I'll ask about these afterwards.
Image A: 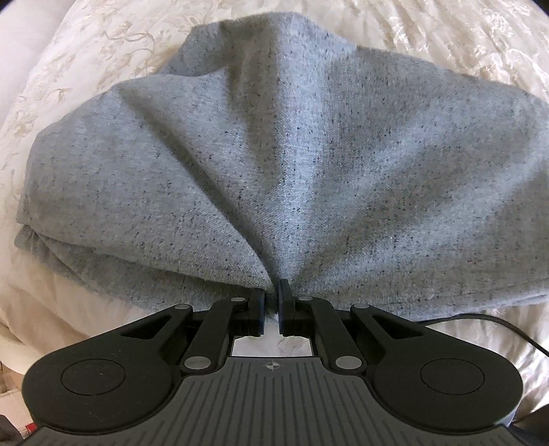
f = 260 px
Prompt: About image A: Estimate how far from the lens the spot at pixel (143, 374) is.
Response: About 51 millimetres

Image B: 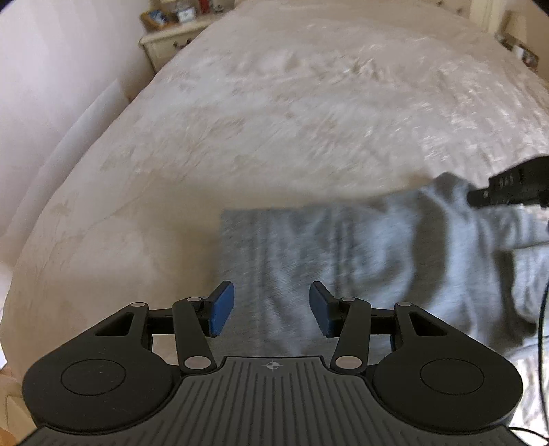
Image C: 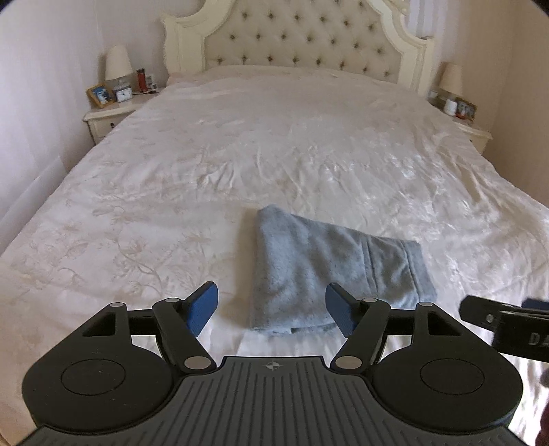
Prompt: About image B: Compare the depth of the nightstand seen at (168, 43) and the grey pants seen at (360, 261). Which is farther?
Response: The nightstand

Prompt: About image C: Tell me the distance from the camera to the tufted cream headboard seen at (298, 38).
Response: About 1185 millimetres

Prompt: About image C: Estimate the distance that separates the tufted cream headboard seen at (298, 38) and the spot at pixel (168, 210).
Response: About 1348 millimetres

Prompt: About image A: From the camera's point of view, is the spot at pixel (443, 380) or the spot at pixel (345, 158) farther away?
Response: The spot at pixel (345, 158)

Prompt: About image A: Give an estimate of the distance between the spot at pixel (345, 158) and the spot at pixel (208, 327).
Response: About 127 millimetres

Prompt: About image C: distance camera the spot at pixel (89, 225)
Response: About 447 millimetres

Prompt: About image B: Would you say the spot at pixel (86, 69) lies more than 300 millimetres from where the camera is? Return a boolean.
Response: True

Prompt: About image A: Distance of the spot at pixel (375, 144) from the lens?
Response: About 150 millimetres

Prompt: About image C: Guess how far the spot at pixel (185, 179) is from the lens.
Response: About 575 millimetres

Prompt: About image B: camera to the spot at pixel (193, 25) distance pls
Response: About 970 millimetres

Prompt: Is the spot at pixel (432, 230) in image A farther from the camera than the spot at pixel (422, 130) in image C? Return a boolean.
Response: False

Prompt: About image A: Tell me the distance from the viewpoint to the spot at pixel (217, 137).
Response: About 157 millimetres

